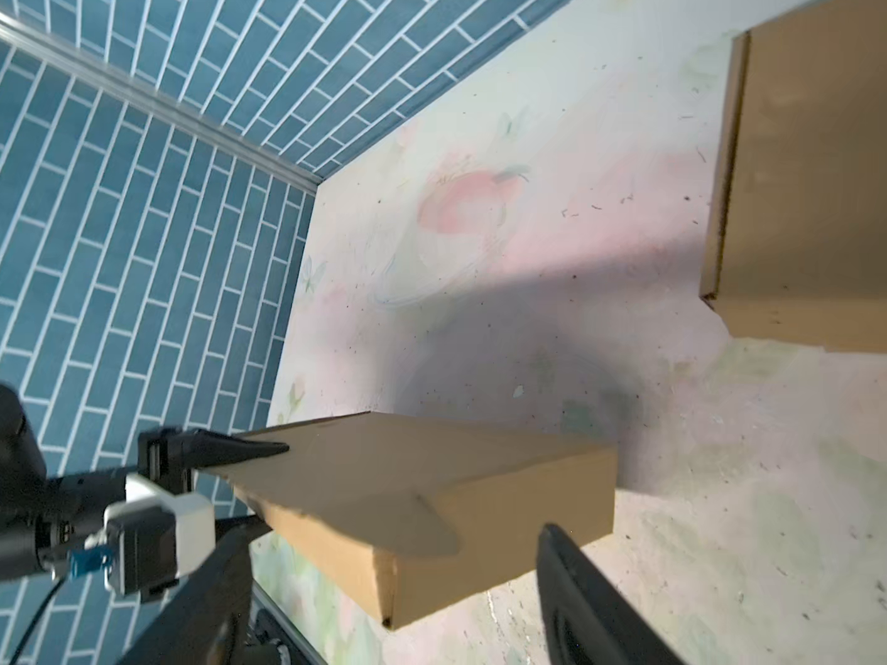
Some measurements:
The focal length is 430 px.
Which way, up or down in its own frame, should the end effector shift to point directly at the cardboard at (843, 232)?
up
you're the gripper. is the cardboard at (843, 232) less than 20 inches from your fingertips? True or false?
true
